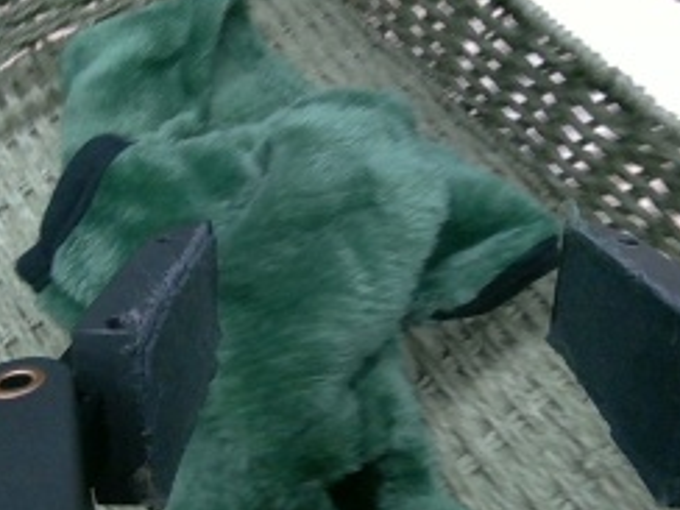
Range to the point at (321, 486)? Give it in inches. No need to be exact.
That's 6 in.
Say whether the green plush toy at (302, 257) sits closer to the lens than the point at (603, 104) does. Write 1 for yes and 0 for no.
1
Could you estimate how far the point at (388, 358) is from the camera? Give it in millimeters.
That's 154 mm.
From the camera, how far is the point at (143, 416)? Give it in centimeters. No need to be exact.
It's about 7 cm away.
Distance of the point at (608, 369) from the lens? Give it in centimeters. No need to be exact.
Close to 9 cm.
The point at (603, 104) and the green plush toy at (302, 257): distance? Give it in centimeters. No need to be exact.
It's about 10 cm.
